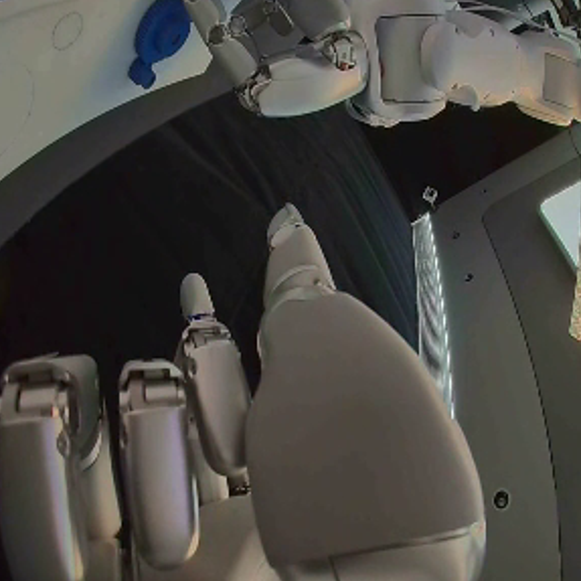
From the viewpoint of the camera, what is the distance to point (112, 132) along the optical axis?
0.262m

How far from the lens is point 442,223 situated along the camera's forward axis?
8.365ft

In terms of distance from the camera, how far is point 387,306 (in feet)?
5.209

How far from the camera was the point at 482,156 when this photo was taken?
7.754ft

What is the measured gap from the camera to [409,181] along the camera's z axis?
8.598ft

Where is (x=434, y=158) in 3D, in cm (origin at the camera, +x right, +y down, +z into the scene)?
(144.7, -108.8, 246.1)

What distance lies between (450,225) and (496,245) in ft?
1.847

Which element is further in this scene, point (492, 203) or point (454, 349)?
point (492, 203)

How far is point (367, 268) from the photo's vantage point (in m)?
1.433

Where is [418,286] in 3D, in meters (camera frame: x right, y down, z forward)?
(1.171, -0.050, 2.362)

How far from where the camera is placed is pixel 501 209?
2.110 m

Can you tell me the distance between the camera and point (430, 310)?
6.970ft

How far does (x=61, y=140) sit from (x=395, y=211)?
2551 mm

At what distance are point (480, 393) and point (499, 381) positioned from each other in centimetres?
13.9

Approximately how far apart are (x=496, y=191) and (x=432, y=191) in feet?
2.241

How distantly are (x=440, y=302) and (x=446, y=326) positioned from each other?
0.220 metres

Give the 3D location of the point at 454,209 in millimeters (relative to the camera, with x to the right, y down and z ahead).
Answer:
(1701, -708, 2535)

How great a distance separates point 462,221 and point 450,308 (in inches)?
34.06

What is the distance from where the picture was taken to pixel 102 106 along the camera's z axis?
0.202m
